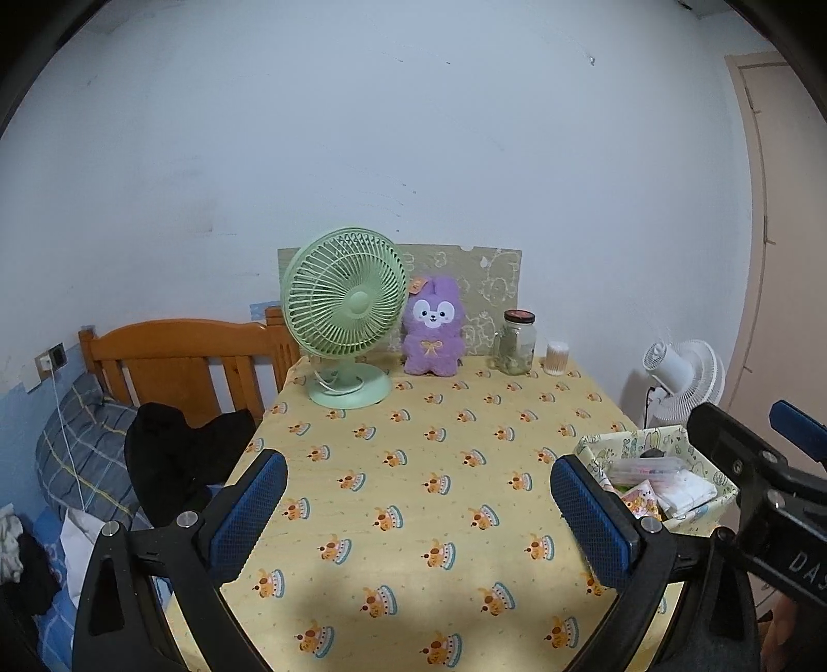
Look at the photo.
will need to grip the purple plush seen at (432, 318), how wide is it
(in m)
0.125 m
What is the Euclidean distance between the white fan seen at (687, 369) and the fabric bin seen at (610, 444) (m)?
0.622 m
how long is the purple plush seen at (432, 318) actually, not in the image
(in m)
0.219 m
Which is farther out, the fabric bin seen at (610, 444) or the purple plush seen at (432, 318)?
the purple plush
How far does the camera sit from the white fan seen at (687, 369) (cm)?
66.1 cm
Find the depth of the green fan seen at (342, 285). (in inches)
17.9 in
